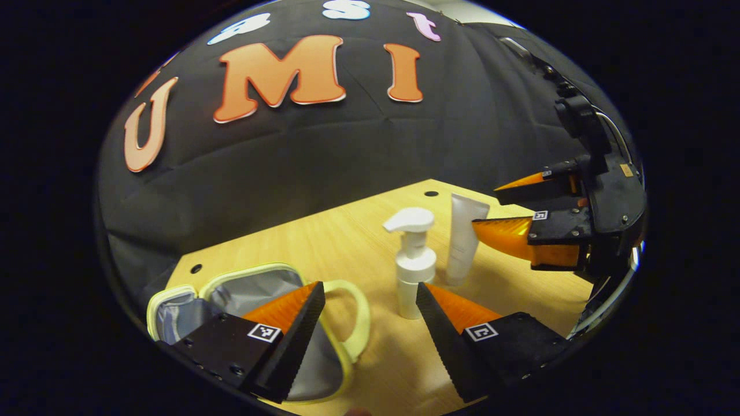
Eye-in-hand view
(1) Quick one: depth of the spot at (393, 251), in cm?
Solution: 40.5 centimetres.
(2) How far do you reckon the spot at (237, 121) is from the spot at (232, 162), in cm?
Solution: 13.2 centimetres.
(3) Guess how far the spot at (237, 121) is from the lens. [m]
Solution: 0.344 metres.
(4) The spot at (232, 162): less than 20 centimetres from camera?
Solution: No.
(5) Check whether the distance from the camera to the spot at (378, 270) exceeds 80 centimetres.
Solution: No.
